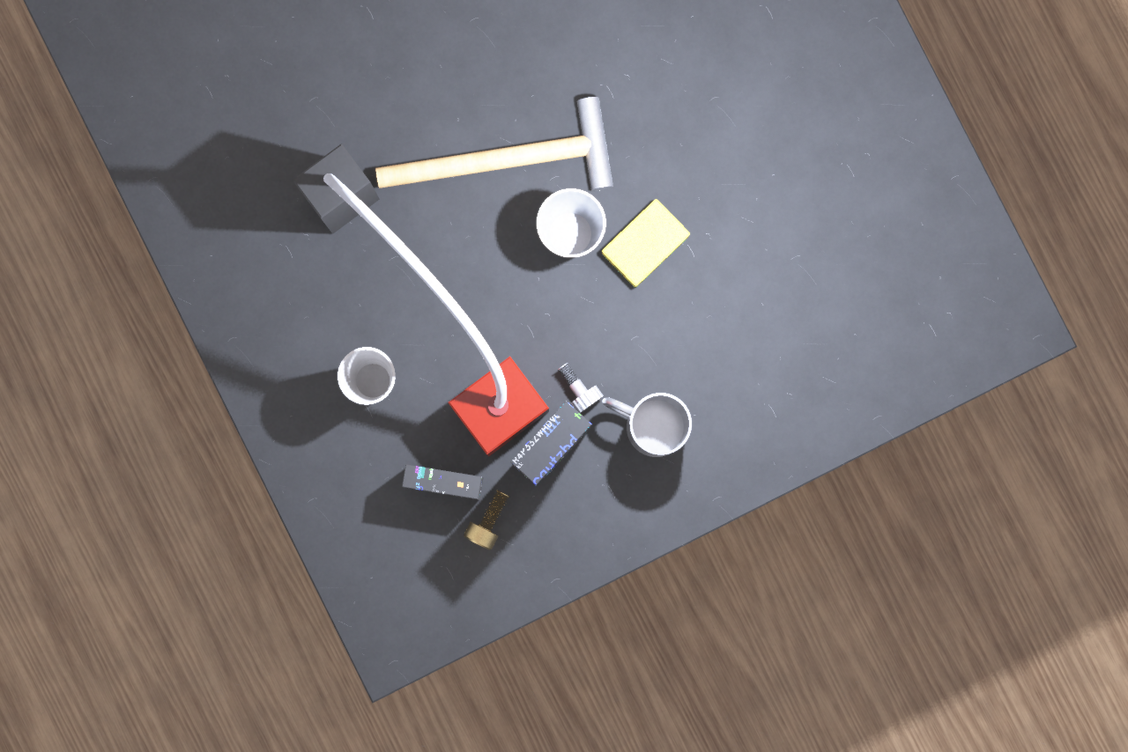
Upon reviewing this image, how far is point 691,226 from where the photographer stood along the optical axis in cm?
284.4

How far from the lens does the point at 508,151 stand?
2.82 meters

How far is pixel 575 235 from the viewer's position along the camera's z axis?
2.84 meters

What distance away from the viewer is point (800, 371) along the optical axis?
283.4 cm

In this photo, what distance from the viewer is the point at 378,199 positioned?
9.303 feet

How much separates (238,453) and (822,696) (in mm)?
964

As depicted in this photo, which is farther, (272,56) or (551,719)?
(551,719)

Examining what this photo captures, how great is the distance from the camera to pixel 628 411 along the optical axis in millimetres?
2732

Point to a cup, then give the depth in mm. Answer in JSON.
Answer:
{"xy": [571, 223], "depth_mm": 2839}

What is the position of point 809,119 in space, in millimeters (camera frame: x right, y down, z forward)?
(299, -313, 2852)

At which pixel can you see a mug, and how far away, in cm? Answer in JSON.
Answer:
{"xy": [655, 423], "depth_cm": 282.5}

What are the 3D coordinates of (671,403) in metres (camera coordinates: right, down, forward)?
(0.129, 0.033, 2.810)

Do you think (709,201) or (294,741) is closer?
(709,201)

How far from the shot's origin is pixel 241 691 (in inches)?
140.03

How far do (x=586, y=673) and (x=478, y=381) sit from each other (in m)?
0.95

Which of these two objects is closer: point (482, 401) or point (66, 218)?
point (482, 401)

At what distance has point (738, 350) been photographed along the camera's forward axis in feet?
9.30

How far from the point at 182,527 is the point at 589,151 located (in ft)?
3.57

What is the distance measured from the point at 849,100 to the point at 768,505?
0.90 meters
